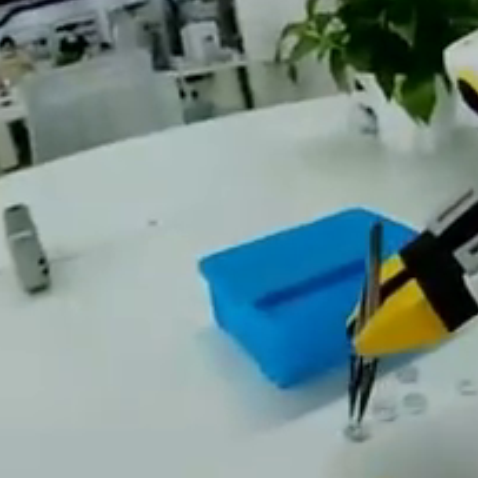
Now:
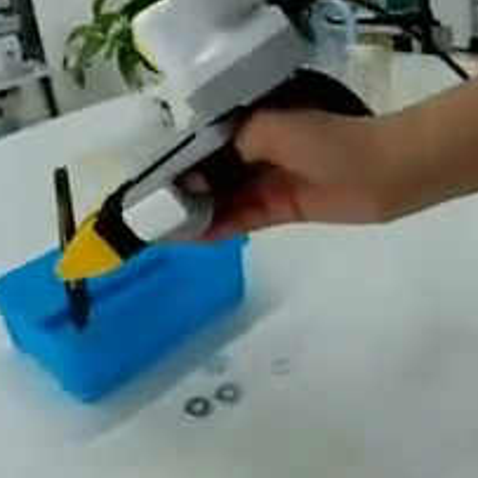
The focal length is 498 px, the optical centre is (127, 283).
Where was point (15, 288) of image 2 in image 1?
[228, 266]
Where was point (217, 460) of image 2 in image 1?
[395, 465]
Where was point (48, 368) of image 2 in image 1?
[247, 348]
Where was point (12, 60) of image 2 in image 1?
[211, 45]
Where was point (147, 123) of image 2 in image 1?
[350, 127]
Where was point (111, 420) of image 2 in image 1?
[299, 409]
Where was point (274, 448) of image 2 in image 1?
[447, 464]
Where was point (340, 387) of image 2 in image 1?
out of view
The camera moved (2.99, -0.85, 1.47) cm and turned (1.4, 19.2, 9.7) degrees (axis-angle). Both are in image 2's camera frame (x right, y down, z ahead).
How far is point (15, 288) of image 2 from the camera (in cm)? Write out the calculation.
Match in image 1: (228, 266)
Lens distortion: small
With the camera's turn undone = (228, 266) rotated by (-1.4, -19.2, -9.7) degrees = (57, 276)
Parallax in x = 57 - 15 = 42 px
Pixels from centre = 57 - 127 = -70 px
Depth = (focal length * move right - pixels from centre * move ahead) / parallax = (498 * 2.99 - (-70) * 1.47) / 42 = (1489.02 - (-102.9)) / 42 = 1591.92 / 42 = 37.9 cm
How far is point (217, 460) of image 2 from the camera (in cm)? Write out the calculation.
Match in image 1: (395, 465)
Lens distortion: too large to triangulate
Depth ≈ 25.6 cm
